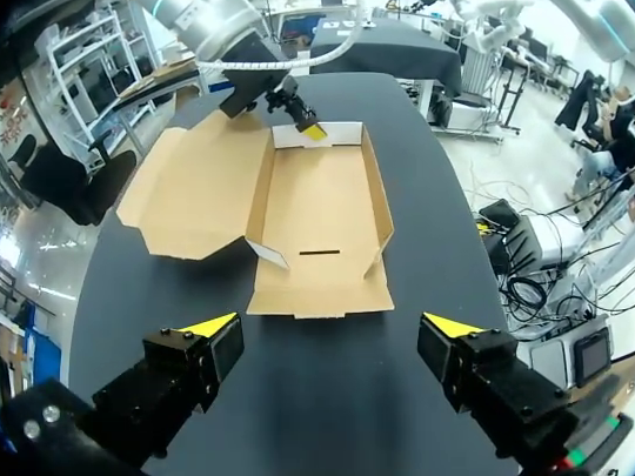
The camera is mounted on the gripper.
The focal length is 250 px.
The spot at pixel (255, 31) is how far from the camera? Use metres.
It's 0.215 metres away.
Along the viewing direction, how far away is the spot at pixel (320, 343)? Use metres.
0.250 metres.
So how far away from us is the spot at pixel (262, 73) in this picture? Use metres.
That's 0.255 metres.
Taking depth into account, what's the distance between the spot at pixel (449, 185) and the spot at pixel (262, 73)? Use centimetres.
Somewhere around 32.0 centimetres.
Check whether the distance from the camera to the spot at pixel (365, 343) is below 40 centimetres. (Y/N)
Y
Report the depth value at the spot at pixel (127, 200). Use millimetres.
Close to 242 millimetres.
